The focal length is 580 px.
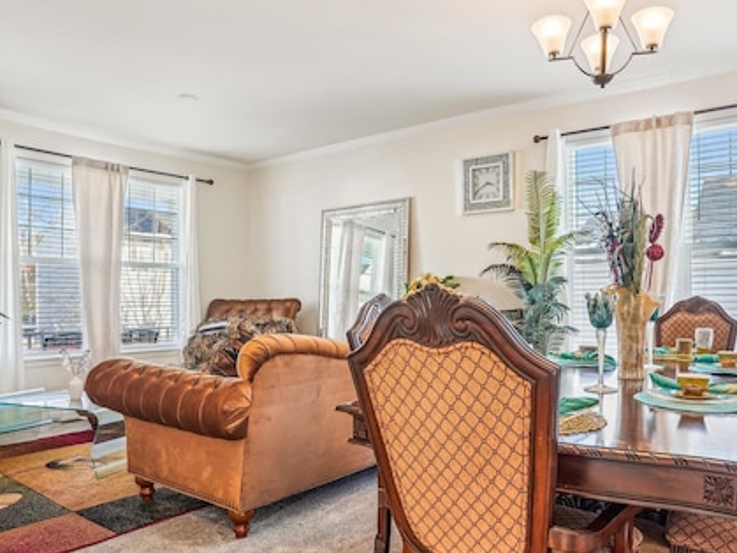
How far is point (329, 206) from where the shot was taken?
19.5 ft

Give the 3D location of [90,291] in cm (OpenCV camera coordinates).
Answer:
(-242, 15, 540)

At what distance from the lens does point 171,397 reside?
2.62m

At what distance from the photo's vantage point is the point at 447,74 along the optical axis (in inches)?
157

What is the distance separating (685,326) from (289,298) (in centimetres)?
405

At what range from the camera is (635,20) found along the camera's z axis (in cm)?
238

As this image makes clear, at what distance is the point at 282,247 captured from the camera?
6406 millimetres

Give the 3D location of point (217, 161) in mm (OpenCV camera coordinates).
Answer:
(-1583, -1216, 6488)

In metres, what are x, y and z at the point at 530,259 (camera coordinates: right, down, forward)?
(1.20, -0.12, 4.15)

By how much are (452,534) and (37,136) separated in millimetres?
5225

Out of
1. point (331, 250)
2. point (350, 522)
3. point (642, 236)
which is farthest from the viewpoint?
point (331, 250)

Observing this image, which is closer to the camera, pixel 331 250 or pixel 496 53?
pixel 496 53

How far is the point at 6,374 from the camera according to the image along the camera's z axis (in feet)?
15.9

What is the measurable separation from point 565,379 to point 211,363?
1.75 metres

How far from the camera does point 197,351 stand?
4413 mm

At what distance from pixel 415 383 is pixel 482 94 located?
3.59m

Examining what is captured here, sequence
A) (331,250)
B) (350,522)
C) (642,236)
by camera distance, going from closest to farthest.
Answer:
1. (642,236)
2. (350,522)
3. (331,250)

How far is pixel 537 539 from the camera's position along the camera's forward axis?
1089 mm

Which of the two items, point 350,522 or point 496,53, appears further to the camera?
point 496,53

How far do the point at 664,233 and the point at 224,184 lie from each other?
15.1 feet

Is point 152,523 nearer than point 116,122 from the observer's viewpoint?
Yes

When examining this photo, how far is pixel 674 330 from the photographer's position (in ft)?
10.5

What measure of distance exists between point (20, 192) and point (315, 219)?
2480 millimetres
